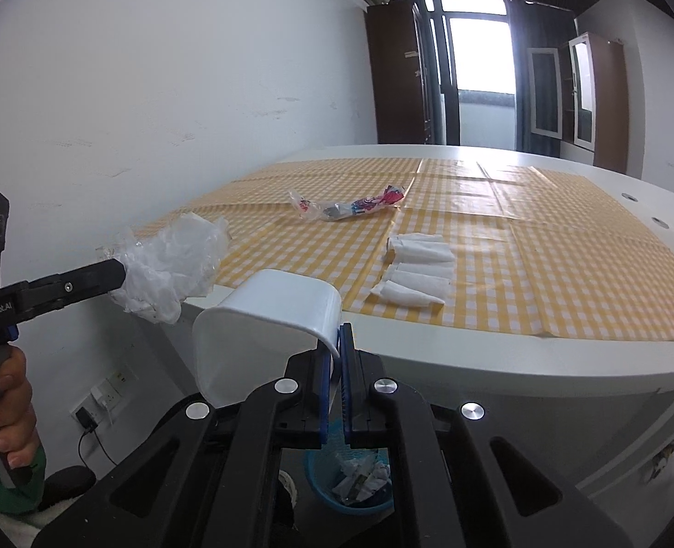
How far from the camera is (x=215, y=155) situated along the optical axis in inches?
32.72

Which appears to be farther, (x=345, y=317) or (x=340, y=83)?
(x=340, y=83)

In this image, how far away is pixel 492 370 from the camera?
185 mm

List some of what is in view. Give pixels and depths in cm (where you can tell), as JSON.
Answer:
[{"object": "white wall", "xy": [151, 111], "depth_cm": 56.5}, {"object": "white plastic cup", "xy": [261, 327]}, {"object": "colourful snack wrapper", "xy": [349, 205], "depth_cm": 45.3}, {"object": "blue trash basket", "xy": [358, 483], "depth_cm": 60.5}, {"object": "yellow checked tablecloth", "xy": [542, 258], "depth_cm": 29.6}]

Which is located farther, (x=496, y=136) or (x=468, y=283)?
(x=496, y=136)

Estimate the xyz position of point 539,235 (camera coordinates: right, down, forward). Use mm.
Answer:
(307, -55, 345)

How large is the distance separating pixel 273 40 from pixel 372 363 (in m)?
1.389

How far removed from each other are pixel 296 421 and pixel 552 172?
101.6cm

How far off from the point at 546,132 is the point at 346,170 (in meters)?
3.006

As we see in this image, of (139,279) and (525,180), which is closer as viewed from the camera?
(139,279)

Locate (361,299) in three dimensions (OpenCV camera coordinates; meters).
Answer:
(0.024, 0.025, 0.281)

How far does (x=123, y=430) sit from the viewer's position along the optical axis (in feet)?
1.888

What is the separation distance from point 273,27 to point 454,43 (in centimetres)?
289.1

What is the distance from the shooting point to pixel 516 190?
53.3cm

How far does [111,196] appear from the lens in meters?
0.526

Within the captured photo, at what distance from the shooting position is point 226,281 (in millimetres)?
336

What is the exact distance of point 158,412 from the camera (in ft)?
2.329

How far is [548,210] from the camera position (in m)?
0.421
